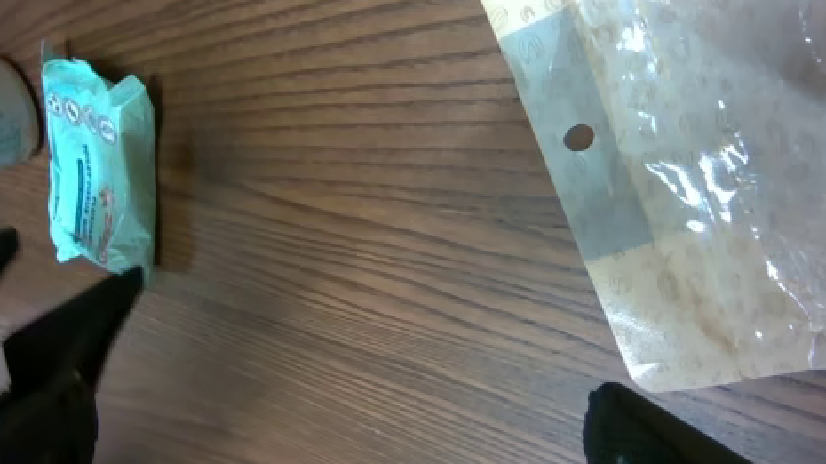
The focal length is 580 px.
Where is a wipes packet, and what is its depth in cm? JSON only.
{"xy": [98, 112], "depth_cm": 27.8}
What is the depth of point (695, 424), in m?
0.18
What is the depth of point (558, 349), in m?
0.20
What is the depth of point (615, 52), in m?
0.14
